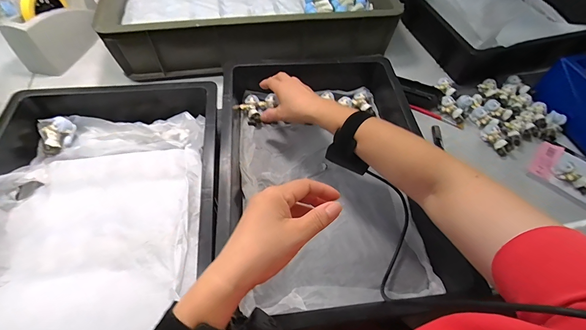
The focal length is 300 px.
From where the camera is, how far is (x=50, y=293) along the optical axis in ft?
1.126

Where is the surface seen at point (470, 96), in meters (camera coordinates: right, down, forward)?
(0.344, -0.132, 0.566)

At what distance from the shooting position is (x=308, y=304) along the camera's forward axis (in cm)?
38.7

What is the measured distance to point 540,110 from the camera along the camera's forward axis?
1.696 feet

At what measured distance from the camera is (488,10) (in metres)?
0.517

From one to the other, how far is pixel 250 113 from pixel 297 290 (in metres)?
0.325

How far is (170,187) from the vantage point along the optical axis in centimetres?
45.1

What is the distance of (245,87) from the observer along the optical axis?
571 mm

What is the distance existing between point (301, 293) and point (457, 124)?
0.430 metres

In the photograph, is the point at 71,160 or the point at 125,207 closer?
the point at 125,207

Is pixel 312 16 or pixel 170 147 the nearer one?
pixel 170 147

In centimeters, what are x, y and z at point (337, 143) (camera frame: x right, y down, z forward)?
(6.5, -3.1, 43.4)

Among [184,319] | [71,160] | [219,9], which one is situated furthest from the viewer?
[219,9]

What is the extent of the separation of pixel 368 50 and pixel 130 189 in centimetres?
55.2

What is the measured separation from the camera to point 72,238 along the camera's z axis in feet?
1.301

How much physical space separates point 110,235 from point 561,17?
847 mm

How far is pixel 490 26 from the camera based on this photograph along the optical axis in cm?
52.0

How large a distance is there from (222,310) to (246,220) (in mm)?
71

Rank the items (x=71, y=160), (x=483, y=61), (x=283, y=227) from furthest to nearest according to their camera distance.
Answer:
(x=483, y=61), (x=71, y=160), (x=283, y=227)

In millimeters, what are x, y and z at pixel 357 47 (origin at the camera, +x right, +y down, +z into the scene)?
(146, -261, 668)

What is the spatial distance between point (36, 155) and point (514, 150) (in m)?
0.783

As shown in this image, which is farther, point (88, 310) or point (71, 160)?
point (71, 160)

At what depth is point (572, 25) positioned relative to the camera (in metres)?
0.541
